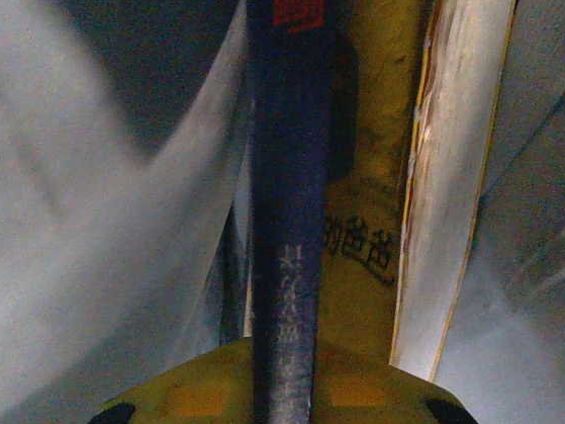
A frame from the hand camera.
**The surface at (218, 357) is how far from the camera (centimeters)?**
The depth is 8.0 cm.

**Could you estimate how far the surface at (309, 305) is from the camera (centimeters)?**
Depth: 5.5 cm.

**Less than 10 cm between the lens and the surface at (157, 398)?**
Yes.

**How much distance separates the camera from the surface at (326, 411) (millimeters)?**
Close to 62 mm.

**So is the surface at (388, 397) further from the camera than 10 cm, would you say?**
No.

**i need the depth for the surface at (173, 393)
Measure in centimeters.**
I'd estimate 6.8 cm.

